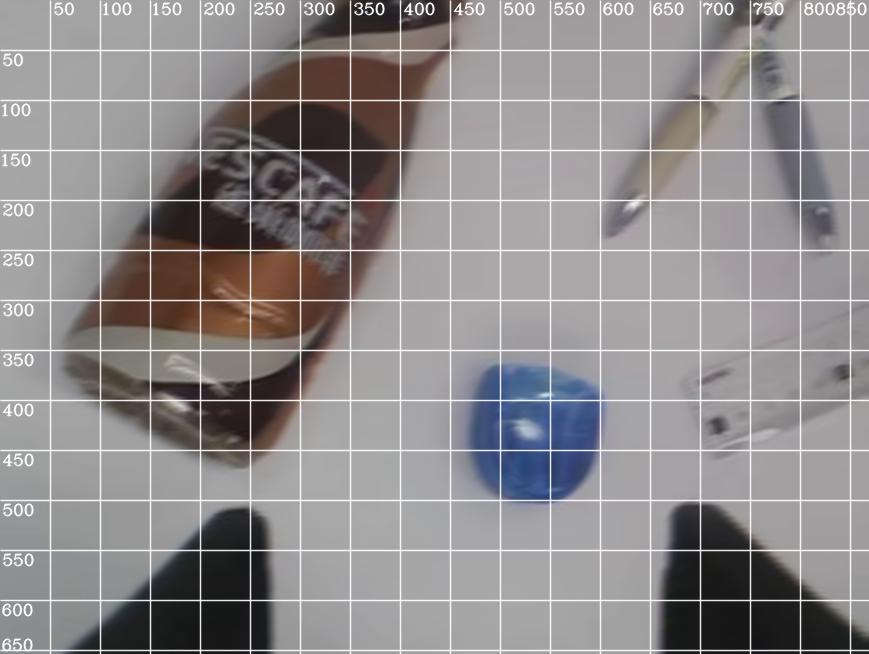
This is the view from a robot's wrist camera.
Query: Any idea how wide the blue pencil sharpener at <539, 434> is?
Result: 38 millimeters
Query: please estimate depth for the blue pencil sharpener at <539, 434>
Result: 305 millimeters
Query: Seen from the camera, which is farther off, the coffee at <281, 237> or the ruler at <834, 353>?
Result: The ruler
